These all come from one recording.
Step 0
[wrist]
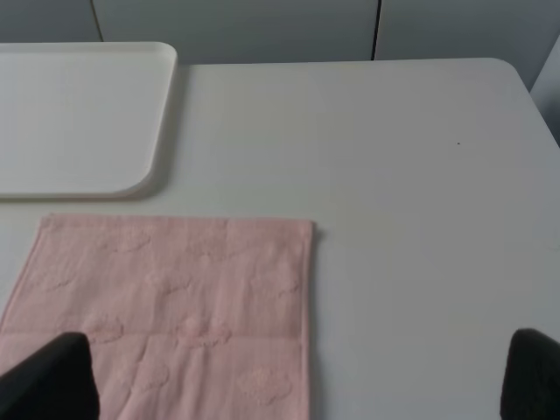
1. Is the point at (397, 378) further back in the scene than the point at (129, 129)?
no
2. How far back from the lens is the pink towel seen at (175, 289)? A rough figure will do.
roughly 426 mm
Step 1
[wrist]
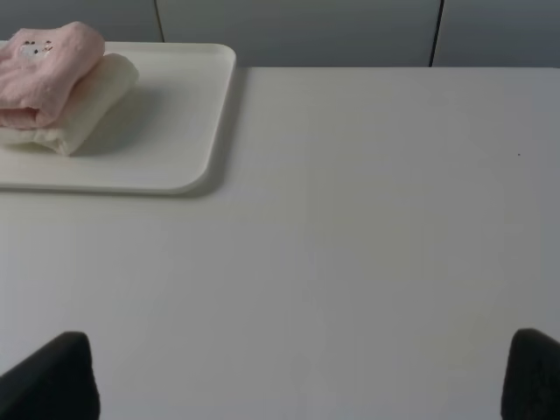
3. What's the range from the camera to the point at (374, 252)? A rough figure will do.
roughly 453 mm
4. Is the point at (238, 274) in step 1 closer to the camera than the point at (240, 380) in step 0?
no
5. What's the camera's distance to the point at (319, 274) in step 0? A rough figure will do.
roughly 438 mm
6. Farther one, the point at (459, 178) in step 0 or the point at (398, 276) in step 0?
the point at (459, 178) in step 0
